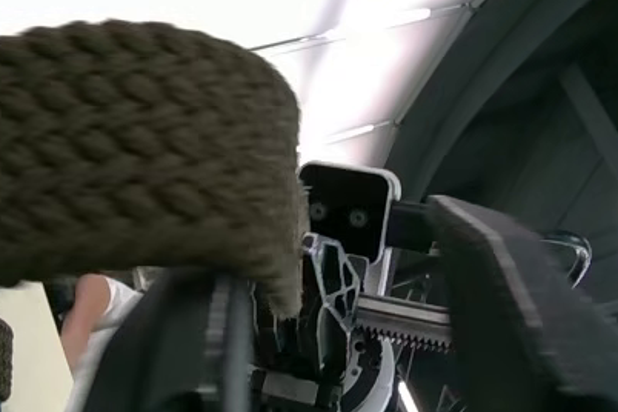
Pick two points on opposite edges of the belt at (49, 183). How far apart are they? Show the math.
Actual span ~ 3.2 cm
Opposite edges: (40, 28), (55, 275)
Span in pixels = sqrt((55 - 40)**2 + (275 - 28)**2) = 247 px
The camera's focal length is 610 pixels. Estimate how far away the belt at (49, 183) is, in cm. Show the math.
Depth = focal length * actual span / span in pixels = 610 * 3.2 / 247 = 7.9 cm
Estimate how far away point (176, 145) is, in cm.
7.4
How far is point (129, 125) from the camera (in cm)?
7.4
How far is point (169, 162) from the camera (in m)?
0.074
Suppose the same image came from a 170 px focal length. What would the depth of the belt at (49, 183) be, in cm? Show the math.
Depth = focal length * actual span / span in pixels = 170 * 3.2 / 247 = 2.2 cm
